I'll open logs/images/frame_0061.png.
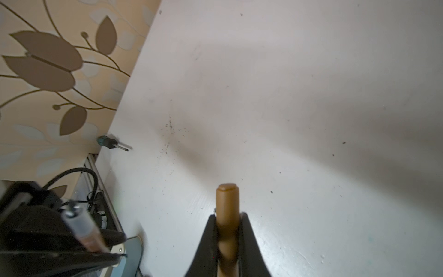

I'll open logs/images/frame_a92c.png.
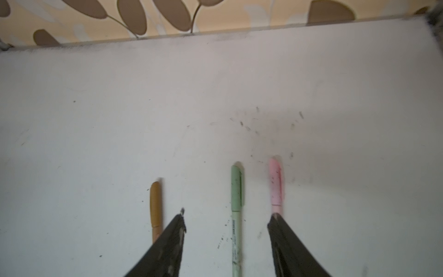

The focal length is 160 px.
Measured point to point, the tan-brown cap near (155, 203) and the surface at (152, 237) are 0.184 m apart.
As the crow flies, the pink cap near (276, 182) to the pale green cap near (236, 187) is 0.054 m.
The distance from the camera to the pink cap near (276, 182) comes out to 0.212 m.
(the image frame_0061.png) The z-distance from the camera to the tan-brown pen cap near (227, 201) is 0.080 m.
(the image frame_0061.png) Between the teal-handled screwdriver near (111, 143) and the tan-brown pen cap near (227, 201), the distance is 0.543 m.
